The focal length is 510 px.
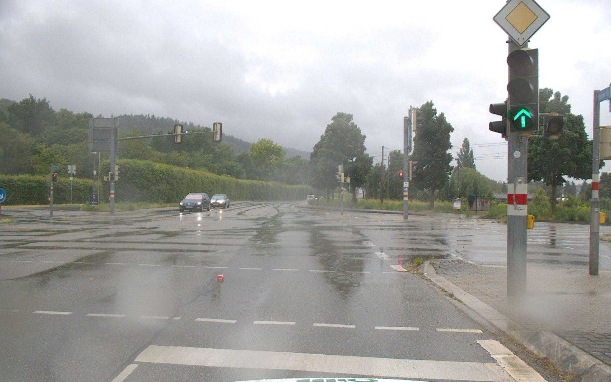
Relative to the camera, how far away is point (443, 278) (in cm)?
904

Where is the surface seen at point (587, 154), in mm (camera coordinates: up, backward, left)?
(2365, -37852, -20393)

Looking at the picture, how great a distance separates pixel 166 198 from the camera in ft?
173

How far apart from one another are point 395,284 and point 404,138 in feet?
79.0

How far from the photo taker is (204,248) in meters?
13.8

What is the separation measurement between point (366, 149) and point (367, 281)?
4699cm

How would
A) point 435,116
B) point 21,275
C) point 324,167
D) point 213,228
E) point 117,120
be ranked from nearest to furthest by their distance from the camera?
point 21,275 < point 213,228 < point 117,120 < point 435,116 < point 324,167

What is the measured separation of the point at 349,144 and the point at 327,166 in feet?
10.6

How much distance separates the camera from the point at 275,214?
36115mm

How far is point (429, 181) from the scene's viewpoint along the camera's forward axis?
45763 millimetres

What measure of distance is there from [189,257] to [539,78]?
7995 millimetres

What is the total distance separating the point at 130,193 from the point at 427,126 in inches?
1097

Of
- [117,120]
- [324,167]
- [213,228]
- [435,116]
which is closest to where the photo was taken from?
[213,228]

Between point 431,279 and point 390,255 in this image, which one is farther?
point 390,255

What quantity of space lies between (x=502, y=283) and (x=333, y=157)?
45117mm

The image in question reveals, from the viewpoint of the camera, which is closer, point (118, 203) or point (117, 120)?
point (117, 120)

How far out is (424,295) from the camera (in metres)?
7.66

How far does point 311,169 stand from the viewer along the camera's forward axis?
212 feet

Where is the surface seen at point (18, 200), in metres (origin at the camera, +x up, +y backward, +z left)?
(-1.05, -46.89, 26.67)

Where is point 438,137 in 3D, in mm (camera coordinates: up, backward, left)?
(4097, -44392, -11022)

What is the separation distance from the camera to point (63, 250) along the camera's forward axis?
12929 mm

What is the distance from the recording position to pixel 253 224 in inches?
916

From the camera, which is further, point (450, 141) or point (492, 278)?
point (450, 141)
